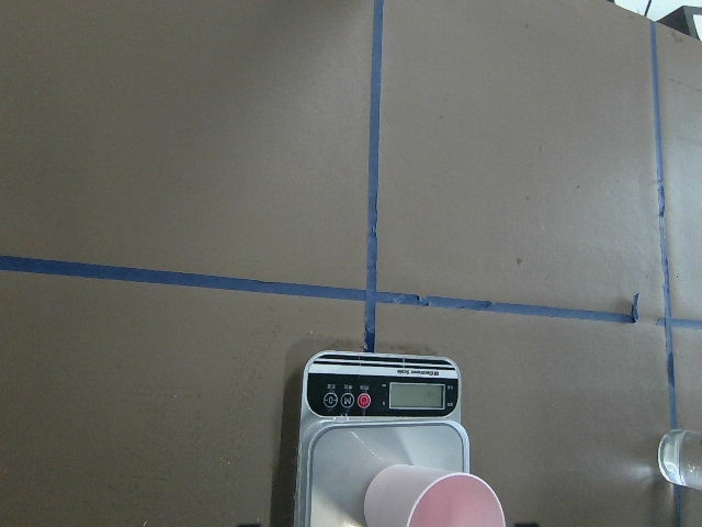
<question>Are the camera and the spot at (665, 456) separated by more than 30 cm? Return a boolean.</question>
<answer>True</answer>
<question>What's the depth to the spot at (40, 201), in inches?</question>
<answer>I'd say 14.3 in.</answer>
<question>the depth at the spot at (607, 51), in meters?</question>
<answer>Roughly 0.630 m from the viewpoint.</answer>
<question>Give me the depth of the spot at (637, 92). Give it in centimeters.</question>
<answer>It's about 64.4 cm away.</answer>
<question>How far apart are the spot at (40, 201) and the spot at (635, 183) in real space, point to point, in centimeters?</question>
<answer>My estimate is 62.4 cm.</answer>
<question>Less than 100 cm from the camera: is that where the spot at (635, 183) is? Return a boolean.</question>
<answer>True</answer>
